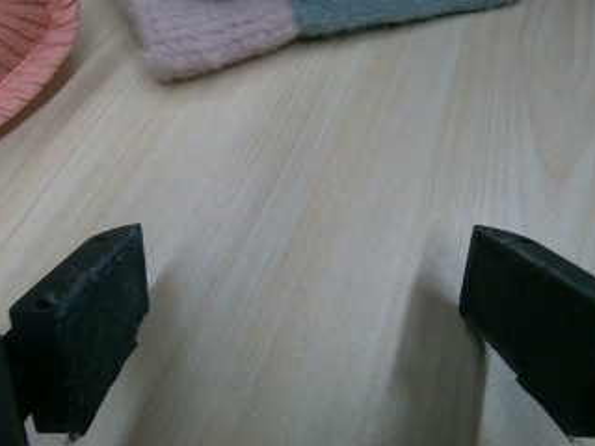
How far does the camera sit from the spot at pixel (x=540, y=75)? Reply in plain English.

The distance between the lens and the spot at pixel (x=540, y=75) is 5.9in.

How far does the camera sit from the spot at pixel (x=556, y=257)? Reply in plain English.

The distance between the lens and the spot at pixel (x=556, y=257) is 3.0in.

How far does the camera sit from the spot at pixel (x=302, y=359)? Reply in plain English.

The distance between the lens and the spot at pixel (x=302, y=359) is 3.8in.

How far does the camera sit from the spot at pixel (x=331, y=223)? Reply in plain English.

The distance between the lens and the spot at pixel (x=331, y=223) is 4.5in.

